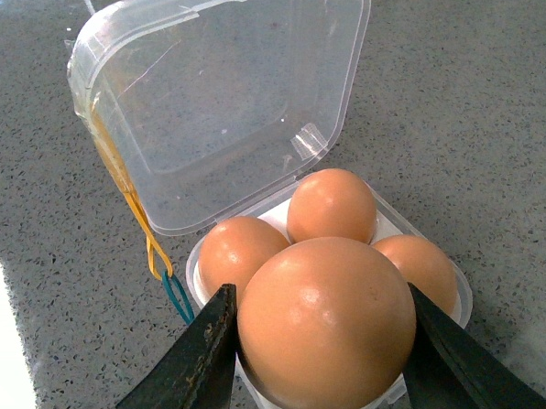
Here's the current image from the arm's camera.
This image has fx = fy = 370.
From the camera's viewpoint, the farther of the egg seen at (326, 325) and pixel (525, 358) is pixel (525, 358).
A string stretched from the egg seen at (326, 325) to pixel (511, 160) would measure 23.3 cm.
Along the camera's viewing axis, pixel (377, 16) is 37.1 cm out.
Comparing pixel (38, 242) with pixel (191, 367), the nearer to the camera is pixel (191, 367).
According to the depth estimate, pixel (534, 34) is 33.4 cm from the camera.
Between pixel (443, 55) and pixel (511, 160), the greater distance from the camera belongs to pixel (443, 55).
